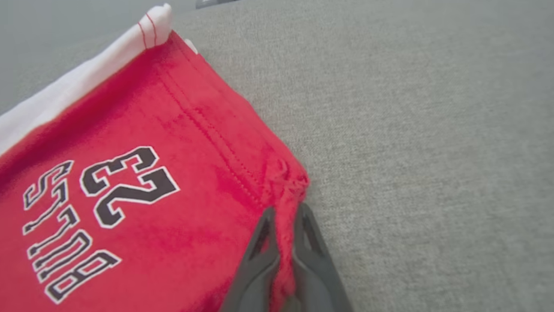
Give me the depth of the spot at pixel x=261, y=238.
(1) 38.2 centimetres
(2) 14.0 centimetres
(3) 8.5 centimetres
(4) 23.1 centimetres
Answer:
3
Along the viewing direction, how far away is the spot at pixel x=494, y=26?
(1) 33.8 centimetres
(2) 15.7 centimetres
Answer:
2
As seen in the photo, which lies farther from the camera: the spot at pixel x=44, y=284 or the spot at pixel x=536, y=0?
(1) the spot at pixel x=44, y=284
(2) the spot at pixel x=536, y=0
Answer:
2
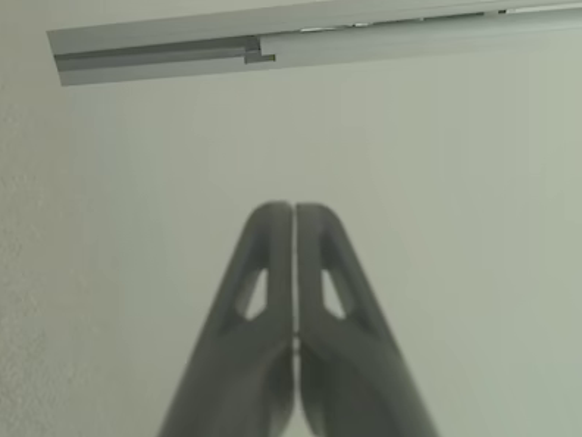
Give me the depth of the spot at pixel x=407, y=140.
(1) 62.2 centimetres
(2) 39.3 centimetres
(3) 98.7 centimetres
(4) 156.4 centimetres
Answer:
1
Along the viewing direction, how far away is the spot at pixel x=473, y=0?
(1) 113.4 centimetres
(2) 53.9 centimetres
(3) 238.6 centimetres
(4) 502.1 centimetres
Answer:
2
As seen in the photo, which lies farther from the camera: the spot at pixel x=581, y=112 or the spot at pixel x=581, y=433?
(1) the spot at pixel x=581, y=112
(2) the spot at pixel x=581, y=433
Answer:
2
